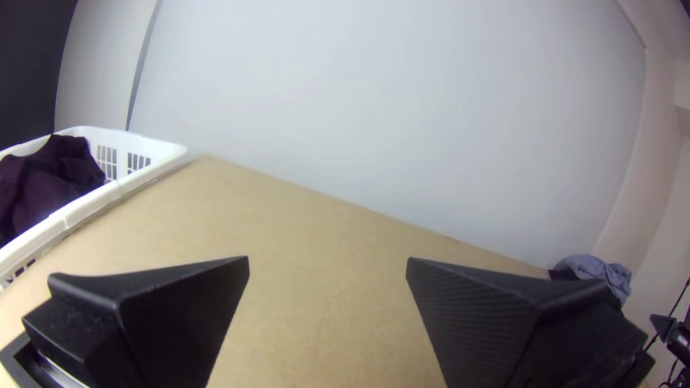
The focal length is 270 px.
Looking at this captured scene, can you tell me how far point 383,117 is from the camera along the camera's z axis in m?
0.631

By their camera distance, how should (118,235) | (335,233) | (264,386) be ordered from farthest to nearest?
(335,233)
(118,235)
(264,386)

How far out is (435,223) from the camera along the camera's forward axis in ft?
2.360

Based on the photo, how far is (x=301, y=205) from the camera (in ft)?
1.490

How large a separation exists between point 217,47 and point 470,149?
714 millimetres

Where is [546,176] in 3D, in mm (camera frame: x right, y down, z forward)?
(636, -56, 674)

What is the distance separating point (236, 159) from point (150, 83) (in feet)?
1.231

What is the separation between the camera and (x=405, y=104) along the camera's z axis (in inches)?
24.41

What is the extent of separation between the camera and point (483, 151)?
0.655m

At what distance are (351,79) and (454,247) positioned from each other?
17.78 inches

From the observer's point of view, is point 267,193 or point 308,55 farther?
point 308,55

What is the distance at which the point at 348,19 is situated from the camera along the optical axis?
1.812 ft

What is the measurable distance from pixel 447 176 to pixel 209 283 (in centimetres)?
68.7

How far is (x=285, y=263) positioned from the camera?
30.2 centimetres

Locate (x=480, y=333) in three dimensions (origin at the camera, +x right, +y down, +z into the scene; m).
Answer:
(0.038, 0.038, 0.060)

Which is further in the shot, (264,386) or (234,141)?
(234,141)

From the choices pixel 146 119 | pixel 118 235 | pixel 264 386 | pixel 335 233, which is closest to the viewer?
pixel 264 386

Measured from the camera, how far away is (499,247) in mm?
746

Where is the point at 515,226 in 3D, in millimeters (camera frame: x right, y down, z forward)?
(543, 100, 725)

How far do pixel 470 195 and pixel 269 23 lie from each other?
2.288 ft

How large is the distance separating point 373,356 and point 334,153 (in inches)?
20.07

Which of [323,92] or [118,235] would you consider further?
[323,92]

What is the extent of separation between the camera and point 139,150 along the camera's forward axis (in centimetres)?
45.0
